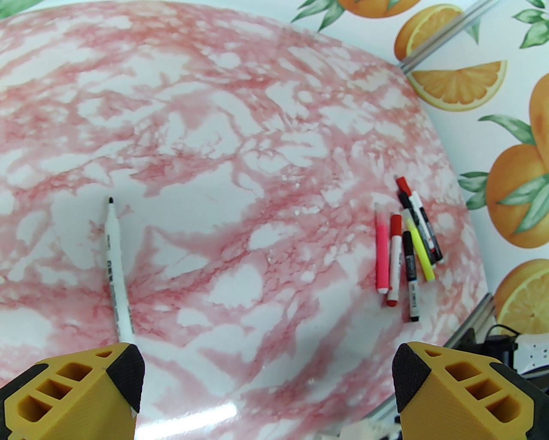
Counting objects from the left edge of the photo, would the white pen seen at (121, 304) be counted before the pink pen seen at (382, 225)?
yes
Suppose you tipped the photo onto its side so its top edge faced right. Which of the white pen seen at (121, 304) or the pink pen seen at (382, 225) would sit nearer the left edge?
the white pen
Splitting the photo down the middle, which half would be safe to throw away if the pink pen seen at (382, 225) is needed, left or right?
left
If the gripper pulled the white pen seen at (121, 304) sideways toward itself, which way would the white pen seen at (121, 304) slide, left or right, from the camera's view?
right
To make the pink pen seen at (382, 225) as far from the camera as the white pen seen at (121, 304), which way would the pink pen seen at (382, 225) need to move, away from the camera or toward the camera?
toward the camera
